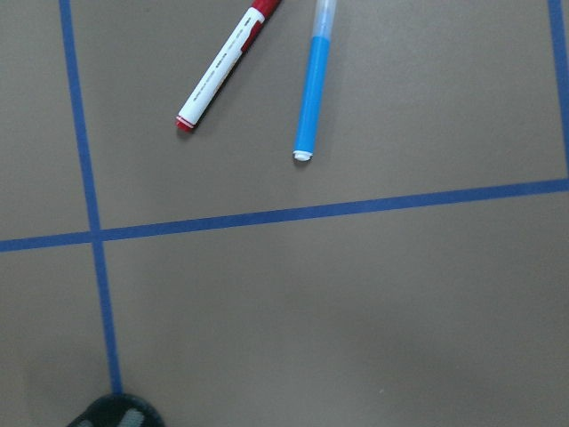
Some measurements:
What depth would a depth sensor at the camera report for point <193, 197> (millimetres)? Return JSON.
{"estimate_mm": 346}
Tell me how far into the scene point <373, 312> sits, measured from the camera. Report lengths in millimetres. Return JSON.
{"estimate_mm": 332}
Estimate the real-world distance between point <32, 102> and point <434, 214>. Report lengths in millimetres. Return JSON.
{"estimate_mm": 356}
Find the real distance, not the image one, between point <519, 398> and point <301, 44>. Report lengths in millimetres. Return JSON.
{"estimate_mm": 332}
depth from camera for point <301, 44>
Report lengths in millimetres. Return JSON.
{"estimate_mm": 335}
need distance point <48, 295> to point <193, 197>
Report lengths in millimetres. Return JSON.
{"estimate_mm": 158}
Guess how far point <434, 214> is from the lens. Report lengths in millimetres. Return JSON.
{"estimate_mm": 326}
